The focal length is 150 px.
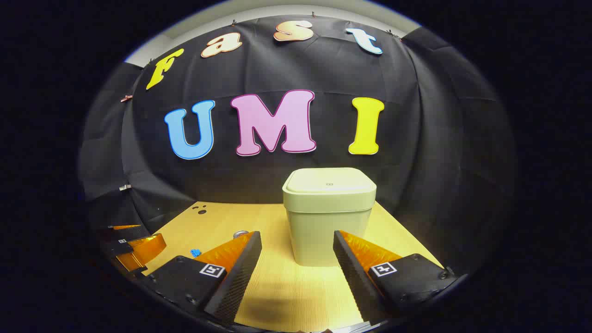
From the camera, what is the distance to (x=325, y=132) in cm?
60.0

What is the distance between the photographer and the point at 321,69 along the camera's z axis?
484 mm

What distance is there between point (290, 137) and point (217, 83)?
455 millimetres

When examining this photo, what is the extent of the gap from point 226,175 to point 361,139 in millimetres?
679

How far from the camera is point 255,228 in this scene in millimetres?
570

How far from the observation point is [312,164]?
665 millimetres

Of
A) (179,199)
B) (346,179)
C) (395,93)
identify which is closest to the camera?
(346,179)

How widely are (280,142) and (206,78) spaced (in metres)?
0.514

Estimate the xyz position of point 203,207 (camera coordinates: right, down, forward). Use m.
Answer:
(-0.561, 0.255, 0.754)

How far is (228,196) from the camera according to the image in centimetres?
77.6

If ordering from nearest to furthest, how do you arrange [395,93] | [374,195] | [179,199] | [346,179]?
[374,195] → [346,179] → [395,93] → [179,199]

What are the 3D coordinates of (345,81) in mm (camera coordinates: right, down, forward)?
(212, -434, 503)

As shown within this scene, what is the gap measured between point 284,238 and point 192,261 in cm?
49.3

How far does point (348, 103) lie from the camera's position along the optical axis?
54.4cm

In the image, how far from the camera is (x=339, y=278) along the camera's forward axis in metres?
0.289

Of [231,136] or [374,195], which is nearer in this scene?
[374,195]

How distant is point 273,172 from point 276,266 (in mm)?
459

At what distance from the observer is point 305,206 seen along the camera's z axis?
0.273m

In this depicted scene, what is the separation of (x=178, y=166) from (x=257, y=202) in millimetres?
514

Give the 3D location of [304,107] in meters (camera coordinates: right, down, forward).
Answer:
(0.035, -0.294, 0.552)

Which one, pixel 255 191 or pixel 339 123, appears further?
pixel 255 191

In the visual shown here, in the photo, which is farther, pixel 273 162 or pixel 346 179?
pixel 273 162

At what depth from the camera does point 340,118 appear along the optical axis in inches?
22.59
